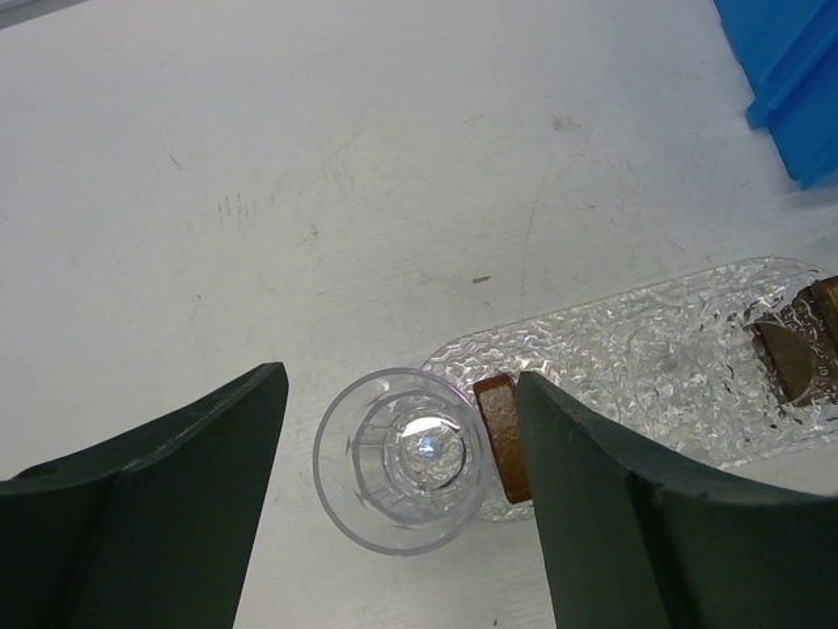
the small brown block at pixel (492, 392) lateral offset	4.1cm right
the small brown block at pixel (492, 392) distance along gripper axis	4.9cm
